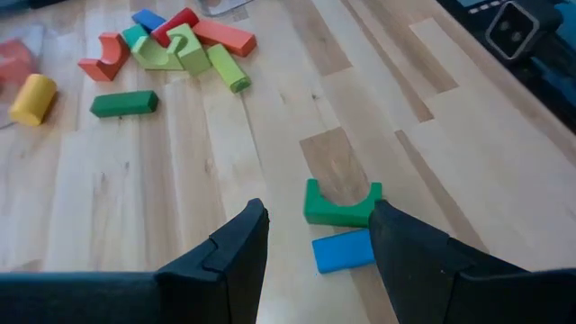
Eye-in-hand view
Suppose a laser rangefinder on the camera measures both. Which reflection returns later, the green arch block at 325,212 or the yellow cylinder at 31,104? The yellow cylinder
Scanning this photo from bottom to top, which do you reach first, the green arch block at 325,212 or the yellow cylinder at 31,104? The green arch block
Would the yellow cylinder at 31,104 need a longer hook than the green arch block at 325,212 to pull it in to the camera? Yes
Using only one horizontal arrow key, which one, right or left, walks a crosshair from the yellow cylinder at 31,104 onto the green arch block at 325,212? Right
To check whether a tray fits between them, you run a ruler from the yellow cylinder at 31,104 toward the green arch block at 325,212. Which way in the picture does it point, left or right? Right
